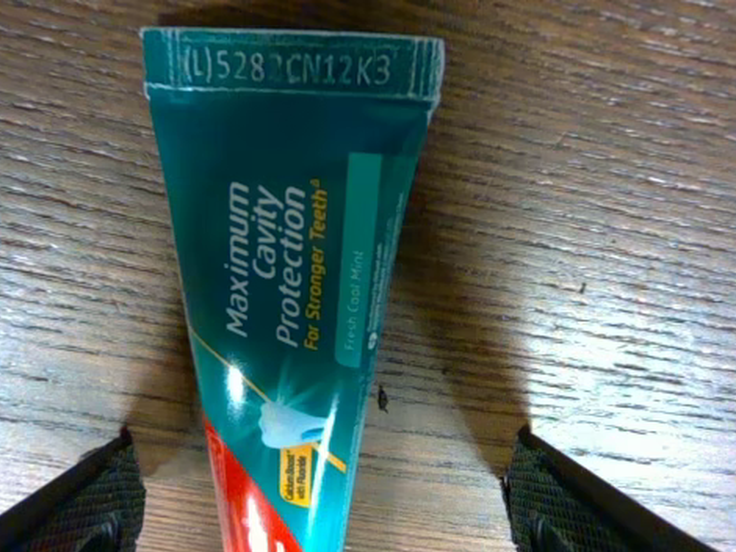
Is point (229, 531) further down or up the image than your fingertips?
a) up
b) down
b
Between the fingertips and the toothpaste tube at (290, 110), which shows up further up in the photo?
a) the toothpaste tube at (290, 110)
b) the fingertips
a
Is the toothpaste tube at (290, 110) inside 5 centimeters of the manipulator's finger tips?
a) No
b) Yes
a
